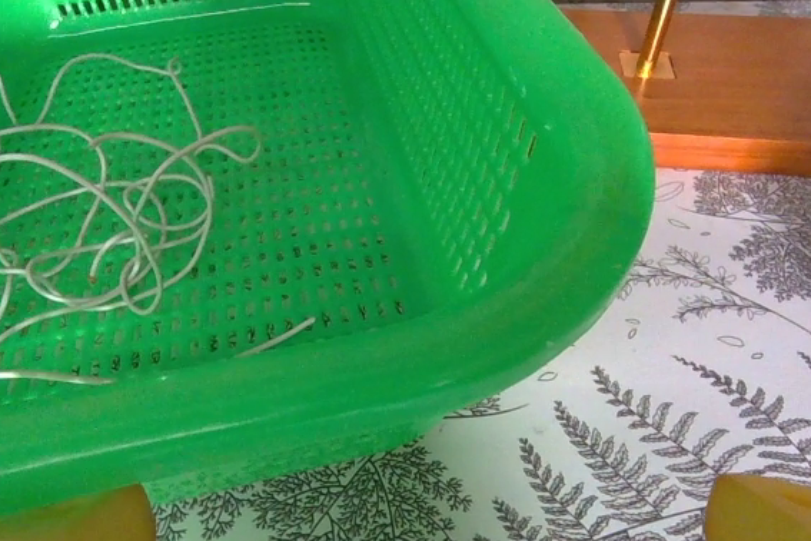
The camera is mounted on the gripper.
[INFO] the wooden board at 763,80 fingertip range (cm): 28.0
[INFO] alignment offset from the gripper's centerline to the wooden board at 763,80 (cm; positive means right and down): [16.7, -5.2]
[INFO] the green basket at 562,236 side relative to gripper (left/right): right
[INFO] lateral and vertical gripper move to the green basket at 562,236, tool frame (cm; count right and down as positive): [2.3, -4.0]
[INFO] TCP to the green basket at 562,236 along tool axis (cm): 2.3
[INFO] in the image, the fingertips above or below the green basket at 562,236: below
